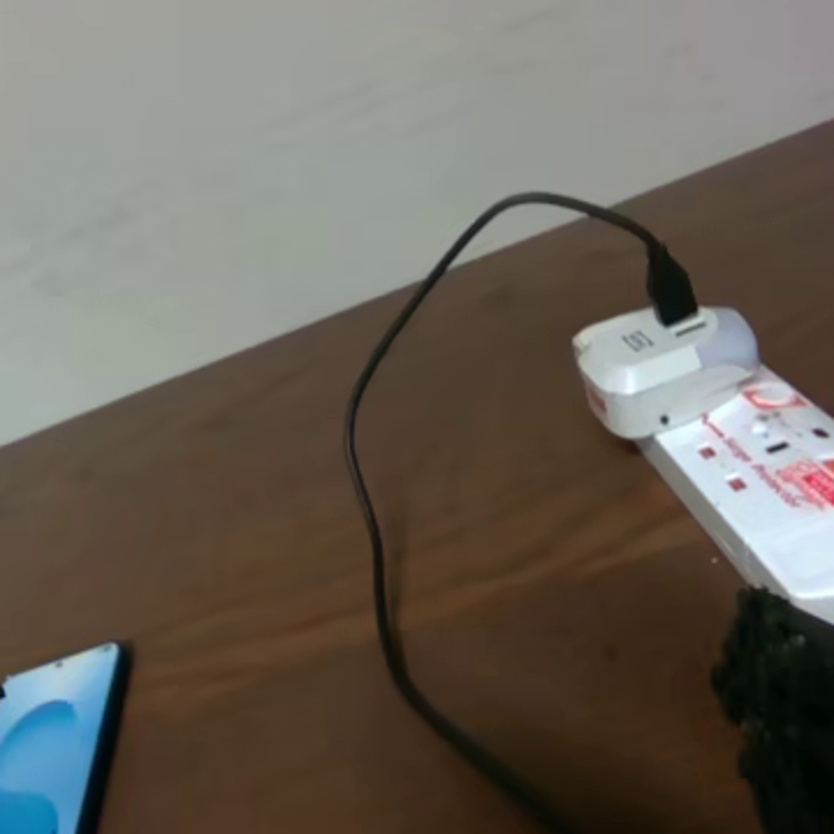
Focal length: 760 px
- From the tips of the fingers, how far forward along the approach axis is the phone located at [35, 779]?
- About 157 mm.
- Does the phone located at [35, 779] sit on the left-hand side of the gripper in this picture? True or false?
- True.
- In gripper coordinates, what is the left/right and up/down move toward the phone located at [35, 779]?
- Left by 124 mm, then down by 208 mm.
